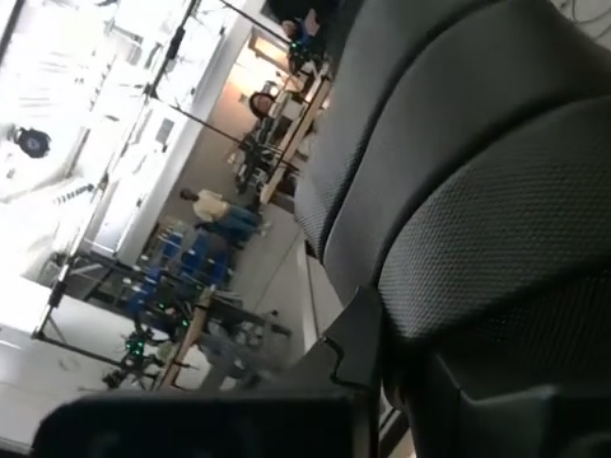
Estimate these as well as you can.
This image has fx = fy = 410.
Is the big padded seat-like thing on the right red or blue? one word Black.
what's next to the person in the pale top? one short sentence Some blue chairs are next to the person in the pale top.
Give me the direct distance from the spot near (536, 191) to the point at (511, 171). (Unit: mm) 6
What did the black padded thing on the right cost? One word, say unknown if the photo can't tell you Unknown.
